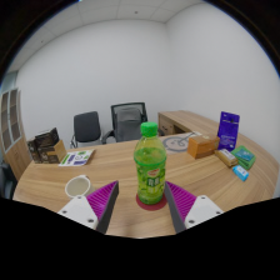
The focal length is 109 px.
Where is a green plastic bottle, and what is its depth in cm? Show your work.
Location: (150, 164)
Endpoints: (135, 163), (165, 163)
Span in the image = 165 − 135 = 30 px
Real span ≈ 5.3 cm
Depth = focal length × real span ÷ span in the image = 109 × 5.3 ÷ 30 = 19.3 cm
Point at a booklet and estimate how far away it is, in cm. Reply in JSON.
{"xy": [77, 158], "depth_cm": 47.4}
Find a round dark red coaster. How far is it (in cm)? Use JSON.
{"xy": [151, 206], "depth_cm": 23.9}
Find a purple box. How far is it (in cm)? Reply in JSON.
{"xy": [229, 130], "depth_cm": 40.0}
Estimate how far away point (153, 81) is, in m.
1.52
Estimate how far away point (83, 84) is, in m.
1.31
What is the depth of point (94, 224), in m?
0.05
